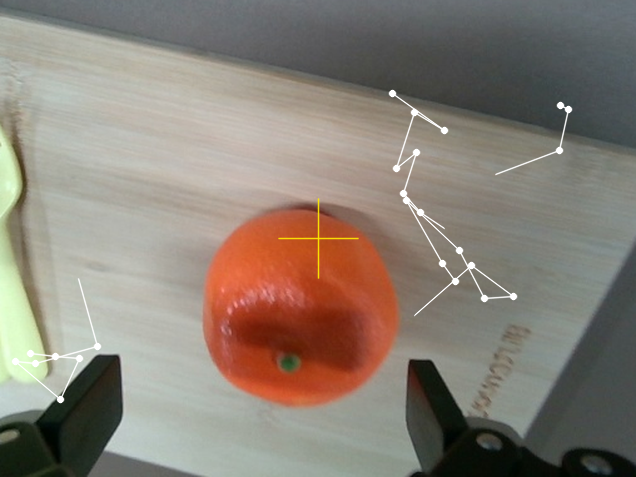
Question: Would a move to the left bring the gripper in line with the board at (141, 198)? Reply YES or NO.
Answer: YES

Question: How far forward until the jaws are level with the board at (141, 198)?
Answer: 5.6 cm

